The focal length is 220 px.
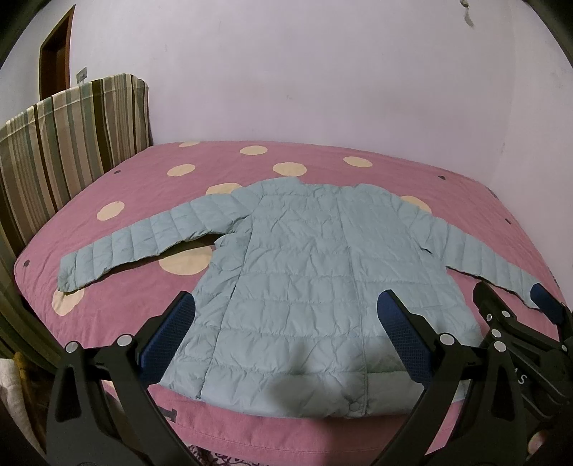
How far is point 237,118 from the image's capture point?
944mm

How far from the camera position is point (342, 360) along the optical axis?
23.3 cm

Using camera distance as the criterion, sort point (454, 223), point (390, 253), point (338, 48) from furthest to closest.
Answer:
point (338, 48) → point (454, 223) → point (390, 253)

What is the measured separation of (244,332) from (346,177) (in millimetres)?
594

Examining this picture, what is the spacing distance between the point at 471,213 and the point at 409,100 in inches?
20.96

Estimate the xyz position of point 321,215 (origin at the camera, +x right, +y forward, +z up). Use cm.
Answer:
(8.3, 49.4, 4.3)

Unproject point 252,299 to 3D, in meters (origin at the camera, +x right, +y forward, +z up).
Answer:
(-0.046, 0.312, -0.093)

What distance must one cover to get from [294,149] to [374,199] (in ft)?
1.505

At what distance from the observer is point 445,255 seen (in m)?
0.419

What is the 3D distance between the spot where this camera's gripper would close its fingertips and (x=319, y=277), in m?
0.231

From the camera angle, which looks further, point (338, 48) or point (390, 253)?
point (338, 48)

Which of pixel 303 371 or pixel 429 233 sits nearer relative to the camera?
pixel 303 371

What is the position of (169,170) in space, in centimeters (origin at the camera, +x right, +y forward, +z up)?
(-44.2, 75.3, 24.9)

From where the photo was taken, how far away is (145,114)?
971 mm

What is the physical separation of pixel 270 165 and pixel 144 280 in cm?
56.4

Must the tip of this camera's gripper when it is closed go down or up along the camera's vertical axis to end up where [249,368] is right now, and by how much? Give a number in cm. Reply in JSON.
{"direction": "down", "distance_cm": 12.1}

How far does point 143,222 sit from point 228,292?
0.315 metres

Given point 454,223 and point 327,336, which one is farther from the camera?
point 454,223

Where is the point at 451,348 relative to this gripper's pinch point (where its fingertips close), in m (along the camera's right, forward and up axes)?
(0.062, -0.074, -0.008)

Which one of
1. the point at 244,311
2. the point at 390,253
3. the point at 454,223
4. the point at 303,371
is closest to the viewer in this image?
the point at 303,371

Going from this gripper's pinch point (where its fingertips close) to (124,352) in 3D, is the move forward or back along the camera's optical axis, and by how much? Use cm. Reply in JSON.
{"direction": "back", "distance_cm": 7.5}

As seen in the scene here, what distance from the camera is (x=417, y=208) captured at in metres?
0.544

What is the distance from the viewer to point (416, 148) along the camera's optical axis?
2.732ft

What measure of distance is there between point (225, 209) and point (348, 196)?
12.65 inches

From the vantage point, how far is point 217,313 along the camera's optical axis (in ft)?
0.942

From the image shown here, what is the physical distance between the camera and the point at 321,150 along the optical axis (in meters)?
0.892

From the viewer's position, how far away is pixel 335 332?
268 millimetres
